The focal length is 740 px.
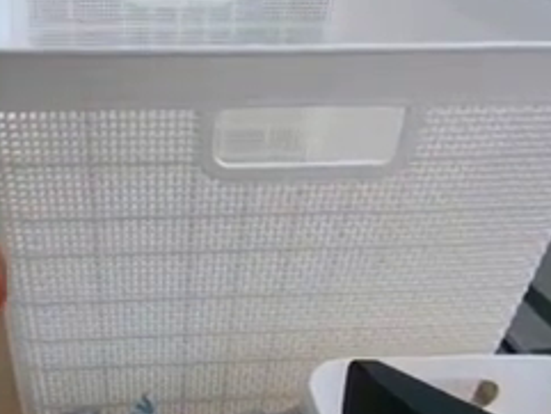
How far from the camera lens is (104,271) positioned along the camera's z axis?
0.335m

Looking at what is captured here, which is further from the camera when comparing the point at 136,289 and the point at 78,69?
the point at 136,289

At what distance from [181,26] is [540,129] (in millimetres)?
370

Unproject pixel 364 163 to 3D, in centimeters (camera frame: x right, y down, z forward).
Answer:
(3.6, -1.8, 34.1)

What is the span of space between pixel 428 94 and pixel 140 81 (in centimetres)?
12.0

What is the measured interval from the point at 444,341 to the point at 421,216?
8.6 centimetres

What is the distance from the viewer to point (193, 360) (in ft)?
1.229

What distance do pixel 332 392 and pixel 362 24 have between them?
0.374m

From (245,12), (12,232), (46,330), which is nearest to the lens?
(12,232)

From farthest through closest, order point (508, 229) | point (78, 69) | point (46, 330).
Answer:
point (508, 229)
point (46, 330)
point (78, 69)

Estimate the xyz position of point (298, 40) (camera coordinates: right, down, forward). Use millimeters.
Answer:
(15, -143, 677)

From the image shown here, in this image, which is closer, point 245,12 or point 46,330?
point 46,330

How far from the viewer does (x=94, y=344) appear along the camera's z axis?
1.163 feet

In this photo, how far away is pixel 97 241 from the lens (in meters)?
0.326

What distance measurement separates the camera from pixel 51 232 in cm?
31.7

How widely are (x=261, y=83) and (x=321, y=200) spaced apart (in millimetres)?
64

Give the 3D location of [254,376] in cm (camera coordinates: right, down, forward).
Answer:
(-1.1, 8.9, 39.2)

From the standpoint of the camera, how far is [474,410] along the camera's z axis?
9.3 cm

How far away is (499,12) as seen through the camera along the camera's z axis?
1.496ft

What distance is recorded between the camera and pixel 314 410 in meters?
0.325

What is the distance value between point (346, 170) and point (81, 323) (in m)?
0.141

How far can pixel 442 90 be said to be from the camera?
0.332 m

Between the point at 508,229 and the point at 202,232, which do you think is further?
the point at 508,229
